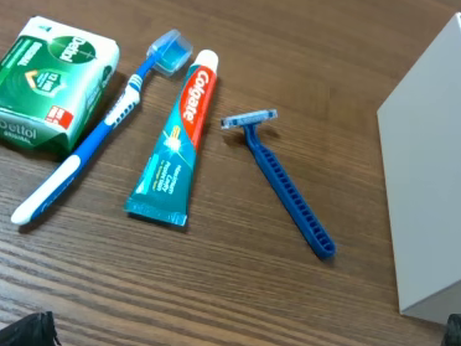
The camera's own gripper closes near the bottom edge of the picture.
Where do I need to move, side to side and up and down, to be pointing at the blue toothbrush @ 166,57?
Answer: 6.2 cm left and 3.0 cm up, roughly.
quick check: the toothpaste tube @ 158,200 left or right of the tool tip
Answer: Left, no doubt.
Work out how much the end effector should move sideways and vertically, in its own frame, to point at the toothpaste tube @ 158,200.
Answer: The gripper should go 5.2 cm left and 3.3 cm down.
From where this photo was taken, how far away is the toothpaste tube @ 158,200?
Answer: Close to 22.8 cm.
